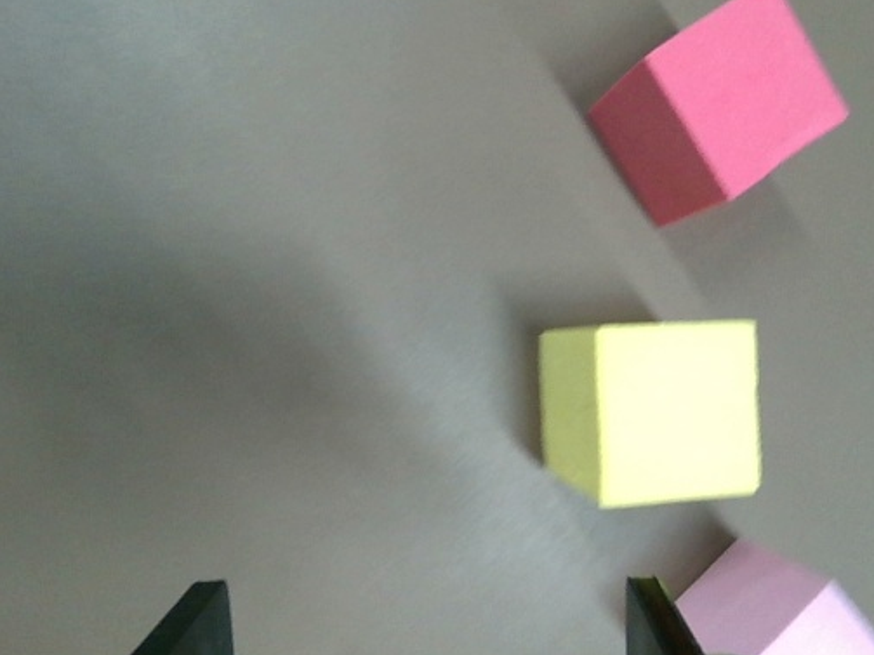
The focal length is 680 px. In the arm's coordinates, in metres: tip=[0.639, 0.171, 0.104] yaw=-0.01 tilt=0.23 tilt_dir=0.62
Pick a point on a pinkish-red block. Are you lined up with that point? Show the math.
Pinkish-red block: pixel (735, 92)
Spot straight below the gripper: (396, 497)
Error right in the picture ≈ 0.117 m
Error up in the picture ≈ 0.148 m
Picture right, in the arm's axes = (cos(yaw), sin(yaw)) = (cos(-0.01), sin(-0.01)) = (1.000, -0.010)
Picture up, in the arm's axes = (-sin(yaw), cos(yaw)) = (0.010, 1.000)
Move = error right · picture right + error up · picture up = 0.117 · (1.000, -0.010) + 0.148 · (0.010, 1.000) = (0.118, 0.147) m
New position = tip + move = (0.639, 0.171) + (0.118, 0.147) = (0.757, 0.318) m
Distance to move = √(0.118² + 0.147²) = 0.189 m
Lined up (within 0.02 m)? 0.189 ≥ 0.02, so no
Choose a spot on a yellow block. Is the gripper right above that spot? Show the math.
Yellow block: pixel (650, 419)
Spot straight below the gripper: (396, 497)
Error right in the picture ≈ 0.080 m
Error up in the picture ≈ 0.035 m
Picture right, in the arm's axes = (cos(yaw), sin(yaw)) = (cos(-0.01), sin(-0.01)) = (1.000, -0.010)
Picture up, in the arm's axes = (-sin(yaw), cos(yaw)) = (0.010, 1.000)
Move = error right · picture right + error up · picture up = 0.080 · (1.000, -0.010) + 0.035 · (0.010, 1.000) = (0.080, 0.034) m
New position = tip + move = (0.639, 0.171) + (0.080, 0.034) = (0.719, 0.205) m
Distance to move = √(0.080² + 0.034²) = 0.087 m
Lined up (within 0.02 m)? 0.087 ≥ 0.02, so no
